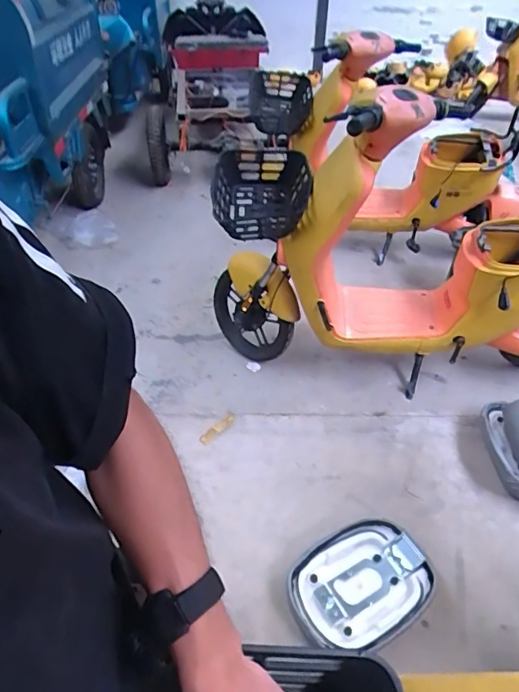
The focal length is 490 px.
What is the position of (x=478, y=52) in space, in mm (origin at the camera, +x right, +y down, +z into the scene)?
(895, -1197, 2011)

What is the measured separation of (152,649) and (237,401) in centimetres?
172.6

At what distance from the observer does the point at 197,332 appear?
7.329 feet

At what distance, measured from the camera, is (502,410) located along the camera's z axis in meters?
2.013

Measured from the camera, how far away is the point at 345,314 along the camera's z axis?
209.4cm

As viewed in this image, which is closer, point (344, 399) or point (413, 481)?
point (413, 481)

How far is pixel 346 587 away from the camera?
1.553 metres

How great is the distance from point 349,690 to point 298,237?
3.994 feet

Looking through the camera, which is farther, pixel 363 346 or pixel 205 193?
pixel 205 193

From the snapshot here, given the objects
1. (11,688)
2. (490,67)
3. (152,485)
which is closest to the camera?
(11,688)

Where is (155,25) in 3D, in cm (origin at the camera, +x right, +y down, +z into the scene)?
(-38.5, -119.3, 183.2)

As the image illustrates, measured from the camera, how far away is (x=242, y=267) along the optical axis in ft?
6.168

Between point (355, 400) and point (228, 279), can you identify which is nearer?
point (228, 279)

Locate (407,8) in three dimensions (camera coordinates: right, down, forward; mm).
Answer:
(502, -1141, 1667)

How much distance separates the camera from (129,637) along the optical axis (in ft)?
1.424

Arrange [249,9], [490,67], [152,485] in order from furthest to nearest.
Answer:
[490,67], [249,9], [152,485]

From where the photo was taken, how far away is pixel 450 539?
5.824ft

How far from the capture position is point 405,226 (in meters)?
2.644

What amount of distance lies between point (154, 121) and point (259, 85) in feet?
1.914

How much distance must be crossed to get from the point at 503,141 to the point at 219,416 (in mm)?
1589

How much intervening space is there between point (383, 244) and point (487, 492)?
140.1 cm

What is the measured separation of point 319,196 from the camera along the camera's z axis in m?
1.419

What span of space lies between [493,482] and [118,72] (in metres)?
2.181
